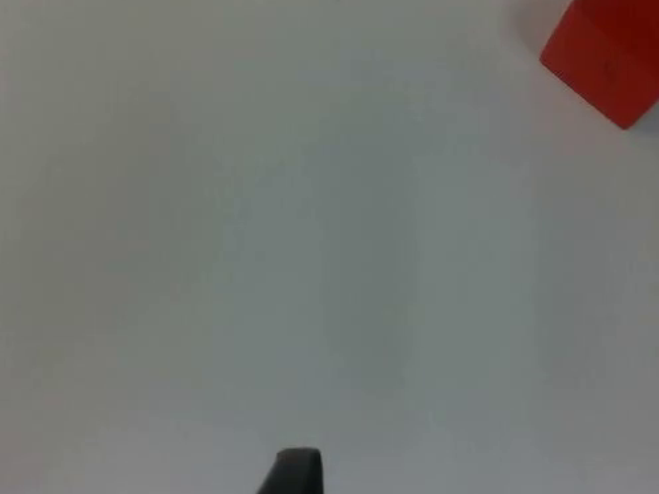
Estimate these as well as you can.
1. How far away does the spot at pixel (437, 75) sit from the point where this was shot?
About 34.9 centimeters
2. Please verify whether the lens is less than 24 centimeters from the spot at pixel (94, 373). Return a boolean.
False
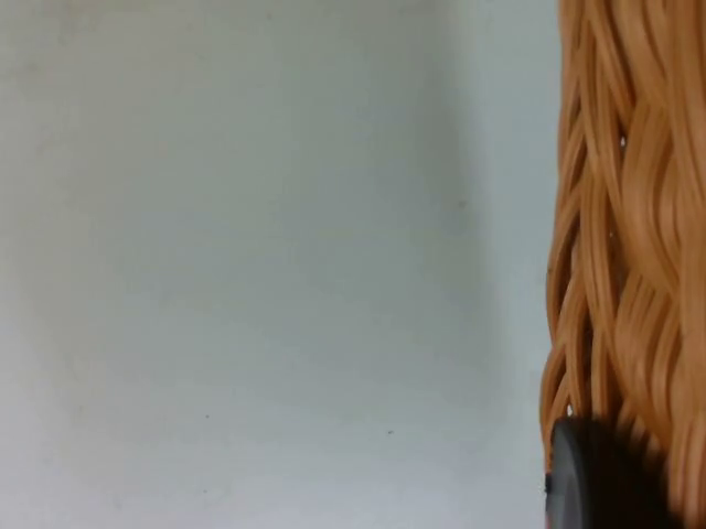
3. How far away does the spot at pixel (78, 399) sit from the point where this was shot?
About 29.9 centimeters
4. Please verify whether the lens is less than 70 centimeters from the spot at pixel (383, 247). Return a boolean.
True
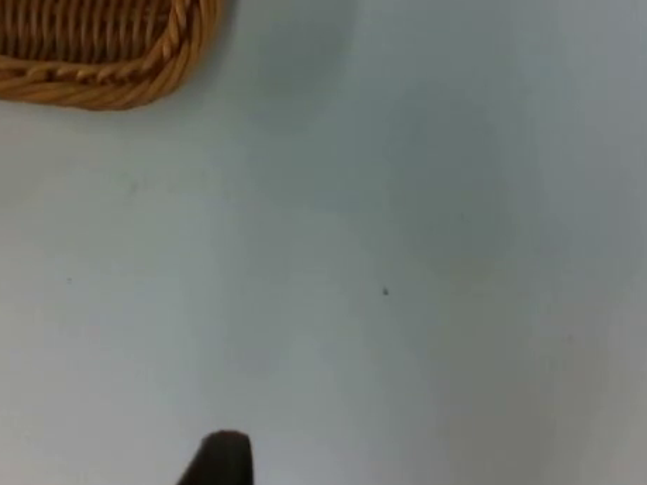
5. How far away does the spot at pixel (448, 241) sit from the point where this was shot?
About 34.8 centimeters
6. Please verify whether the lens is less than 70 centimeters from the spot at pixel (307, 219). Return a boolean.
True
